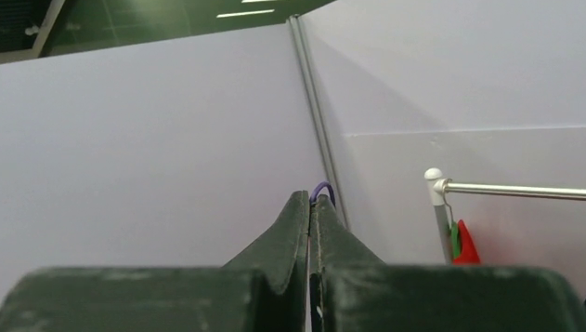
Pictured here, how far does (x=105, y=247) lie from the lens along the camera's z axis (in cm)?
84.9

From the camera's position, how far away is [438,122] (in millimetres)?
832

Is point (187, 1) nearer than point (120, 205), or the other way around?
point (120, 205)

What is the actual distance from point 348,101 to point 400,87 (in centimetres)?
17.3

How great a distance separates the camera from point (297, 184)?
43.95 inches

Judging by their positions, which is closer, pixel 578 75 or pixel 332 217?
pixel 332 217

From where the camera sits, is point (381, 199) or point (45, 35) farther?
point (45, 35)

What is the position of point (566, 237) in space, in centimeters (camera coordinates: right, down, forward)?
(51.1, 13.4, 72.0)

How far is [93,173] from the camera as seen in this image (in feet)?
2.71

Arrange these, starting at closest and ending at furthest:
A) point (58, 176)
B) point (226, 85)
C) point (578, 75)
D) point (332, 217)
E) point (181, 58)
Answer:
1. point (332, 217)
2. point (578, 75)
3. point (58, 176)
4. point (181, 58)
5. point (226, 85)

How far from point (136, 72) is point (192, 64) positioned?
12.3 cm

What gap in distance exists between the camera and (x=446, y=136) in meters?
0.83

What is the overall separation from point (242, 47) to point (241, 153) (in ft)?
0.85

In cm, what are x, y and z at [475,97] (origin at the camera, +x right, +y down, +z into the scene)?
(35.2, -13.3, 75.0)

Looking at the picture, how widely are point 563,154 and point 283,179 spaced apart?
25.73 inches

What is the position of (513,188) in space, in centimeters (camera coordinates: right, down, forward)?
(33.9, 3.4, 59.9)

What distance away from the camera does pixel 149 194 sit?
35.09 inches

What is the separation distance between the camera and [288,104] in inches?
42.33

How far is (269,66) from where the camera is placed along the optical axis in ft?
3.38

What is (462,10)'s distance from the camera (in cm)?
71.5

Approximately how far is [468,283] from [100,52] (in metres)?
0.90

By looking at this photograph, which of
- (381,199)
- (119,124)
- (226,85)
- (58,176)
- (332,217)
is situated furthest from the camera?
(381,199)

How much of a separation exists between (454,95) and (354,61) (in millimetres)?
278
